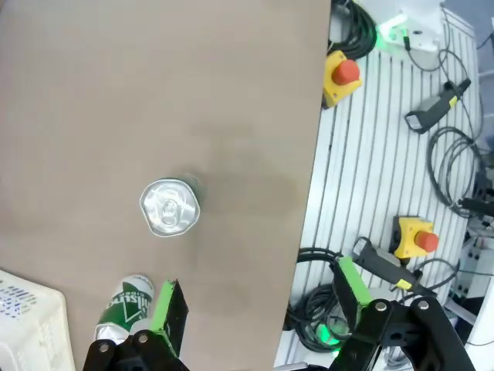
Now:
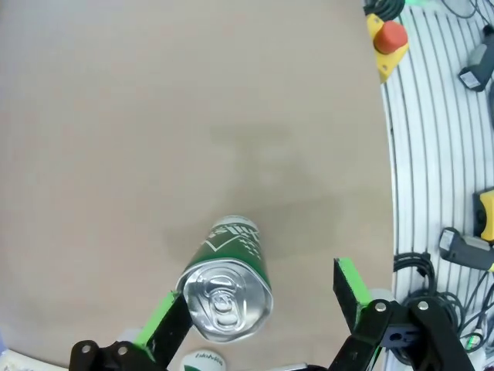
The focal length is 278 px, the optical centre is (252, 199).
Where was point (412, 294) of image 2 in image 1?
[322, 286]
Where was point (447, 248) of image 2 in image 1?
[358, 253]
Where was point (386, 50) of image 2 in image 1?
[339, 82]
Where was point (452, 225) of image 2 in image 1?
[369, 237]
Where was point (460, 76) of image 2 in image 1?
[406, 117]
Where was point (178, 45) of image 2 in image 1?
[181, 41]
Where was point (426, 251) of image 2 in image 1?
[340, 252]
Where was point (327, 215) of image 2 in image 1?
[256, 191]
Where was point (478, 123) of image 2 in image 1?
[413, 159]
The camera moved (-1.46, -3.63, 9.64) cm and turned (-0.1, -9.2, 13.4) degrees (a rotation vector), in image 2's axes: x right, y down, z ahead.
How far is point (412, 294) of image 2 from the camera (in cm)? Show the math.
Same point in image 1: (322, 286)
Lens distortion: too large to triangulate
Estimated depth ≈ 41.5 cm
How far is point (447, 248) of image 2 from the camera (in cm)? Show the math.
Same point in image 1: (358, 253)
Lens distortion: too large to triangulate
Estimated depth ≈ 38.1 cm
